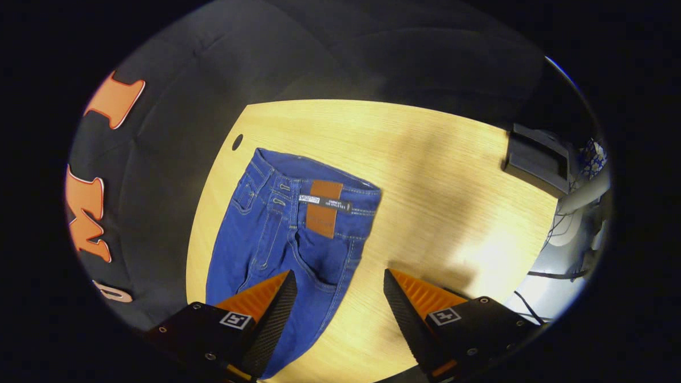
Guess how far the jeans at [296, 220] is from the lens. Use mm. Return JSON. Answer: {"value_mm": 195}
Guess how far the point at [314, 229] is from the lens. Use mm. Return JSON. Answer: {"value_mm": 183}
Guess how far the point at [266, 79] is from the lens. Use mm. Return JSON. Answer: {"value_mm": 400}
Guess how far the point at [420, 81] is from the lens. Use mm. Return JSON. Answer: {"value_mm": 415}
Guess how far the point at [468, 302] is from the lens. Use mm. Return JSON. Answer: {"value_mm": 63}
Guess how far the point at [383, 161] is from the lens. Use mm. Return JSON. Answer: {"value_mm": 175}
